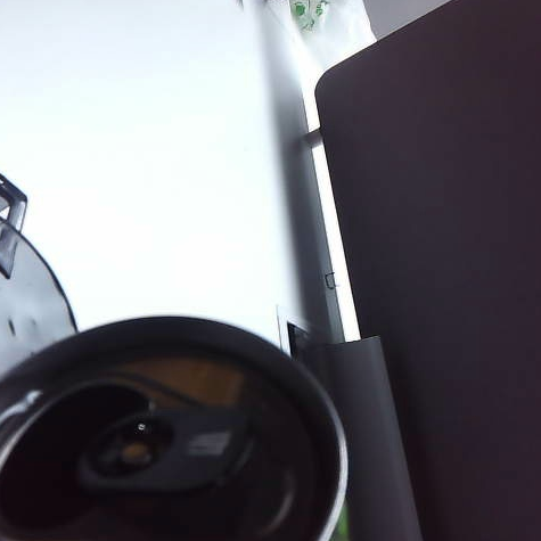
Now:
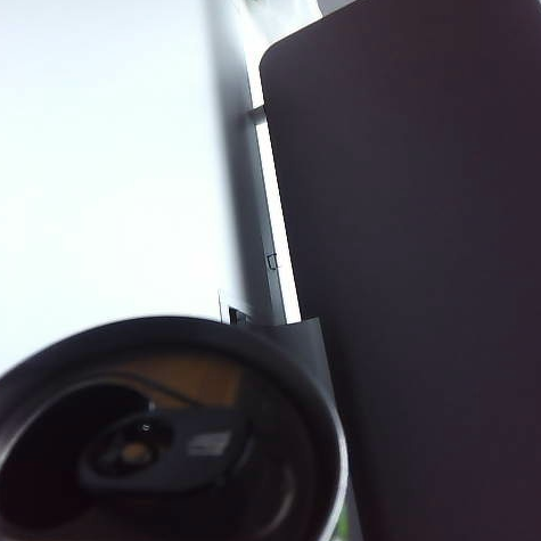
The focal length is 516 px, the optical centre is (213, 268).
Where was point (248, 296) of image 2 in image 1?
[307, 313]
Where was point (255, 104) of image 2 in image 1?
[311, 127]
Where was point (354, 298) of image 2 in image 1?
[416, 316]
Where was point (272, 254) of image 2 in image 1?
[330, 273]
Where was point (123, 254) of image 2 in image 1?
[185, 265]
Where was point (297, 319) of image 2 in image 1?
[356, 337]
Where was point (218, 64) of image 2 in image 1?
[274, 90]
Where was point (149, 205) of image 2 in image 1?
[210, 220]
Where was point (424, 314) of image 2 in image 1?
[491, 332]
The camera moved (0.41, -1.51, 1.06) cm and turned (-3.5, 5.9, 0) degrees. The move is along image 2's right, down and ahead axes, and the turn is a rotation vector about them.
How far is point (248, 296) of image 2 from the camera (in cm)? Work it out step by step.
In image 1: (307, 313)
Lens distortion: small
Corrected for the turn = (307, 313) rotated by (3.5, -5.9, 0) degrees = (253, 281)
Shift in y = 281 - 296 = -15 px
Pixels from centre = 281 - 268 = 13 px
Depth = (focal length * move down - pixels from centre * move ahead) / shift = (516 * (-1.51) - 13 * 1.06) / (-15) = (-779.16 - 13.78) / (-15) = -792.94 / (-15) = 52.9 cm
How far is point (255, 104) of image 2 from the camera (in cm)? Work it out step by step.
In image 1: (311, 127)
Lens distortion: small
Corrected for the turn = (311, 127) rotated by (3.5, -5.9, 0) degrees = (258, 95)
Shift in y = 95 - 104 = -9 px, too small to triangulate
Depth ~ 72.0 cm
